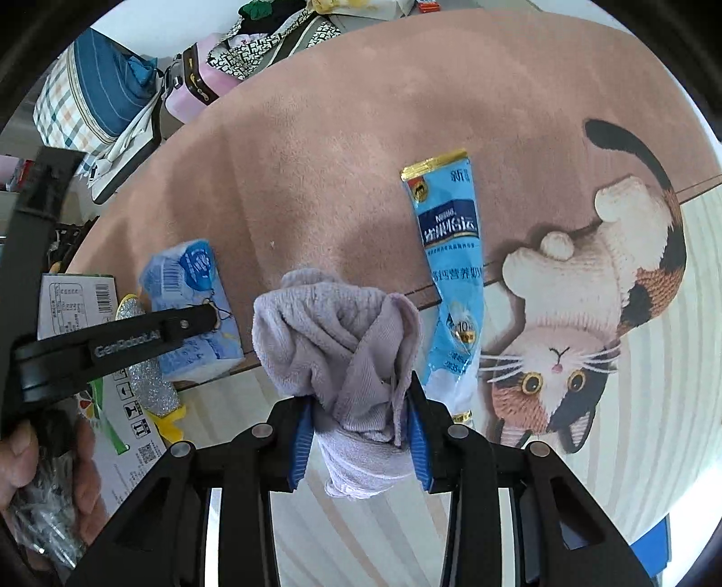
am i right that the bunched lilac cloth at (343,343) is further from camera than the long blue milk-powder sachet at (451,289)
No
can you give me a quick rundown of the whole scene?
a black gripper with blue pads is over a pinkish-brown and striped surface with a calico cat picture on it. there's a crumpled cloth between the jaws, with packets and a white carton nearby. a hand shows at the left edge, and there's some clutter in the background at the top left.
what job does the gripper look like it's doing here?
it seems to be picking up or moving a bunched-up cloth.
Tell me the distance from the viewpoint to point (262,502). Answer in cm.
I'd estimate 5.1 centimetres.
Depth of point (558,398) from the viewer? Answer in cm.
That's 19.2 centimetres.
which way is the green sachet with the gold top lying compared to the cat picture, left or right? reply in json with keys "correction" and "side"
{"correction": "the sachet is blue, not green", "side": "left"}
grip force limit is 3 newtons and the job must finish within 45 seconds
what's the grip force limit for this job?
3 newtons
